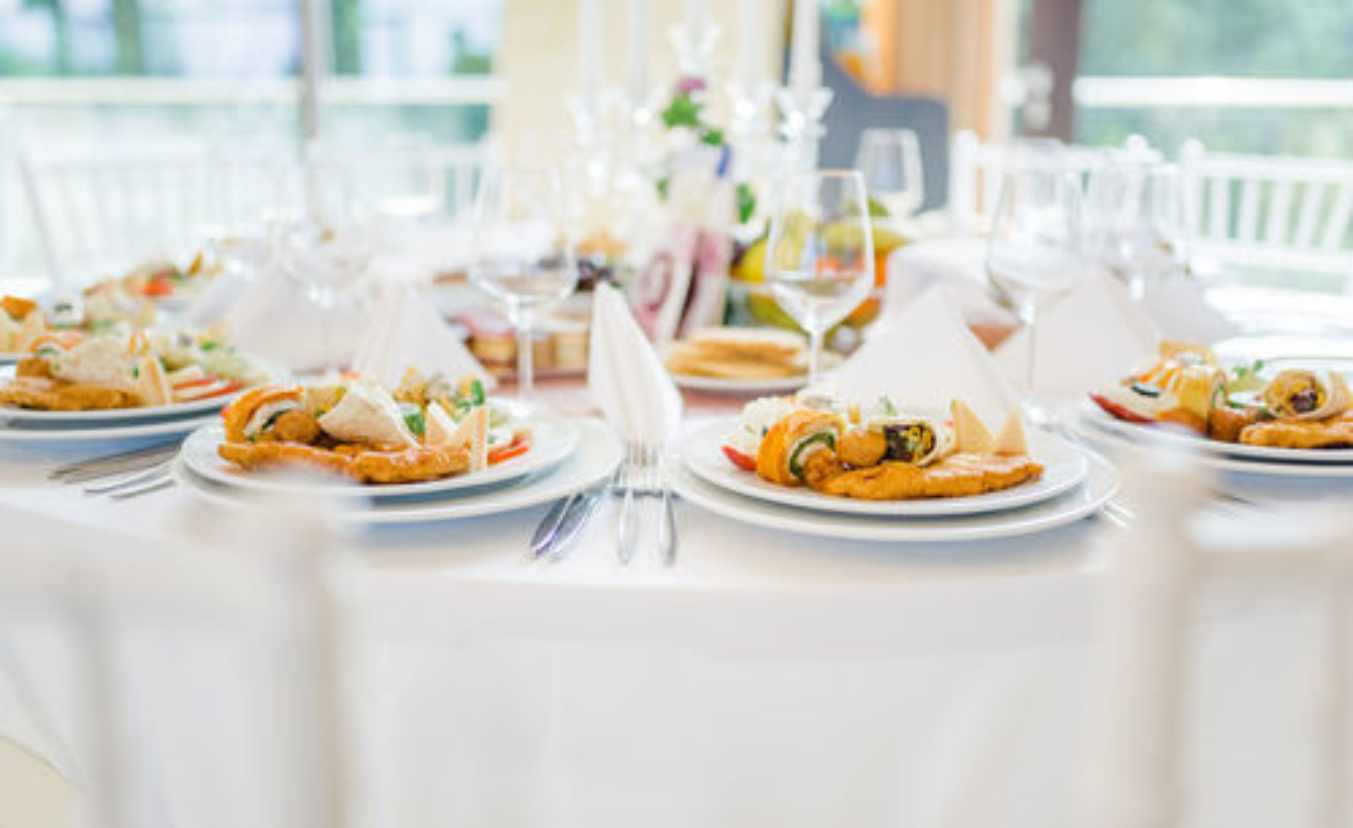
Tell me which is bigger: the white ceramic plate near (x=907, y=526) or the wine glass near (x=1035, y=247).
Looks like the white ceramic plate.
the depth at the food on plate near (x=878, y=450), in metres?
Estimated at 1.4 m.
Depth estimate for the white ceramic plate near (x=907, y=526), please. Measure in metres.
That's 1.3 m.
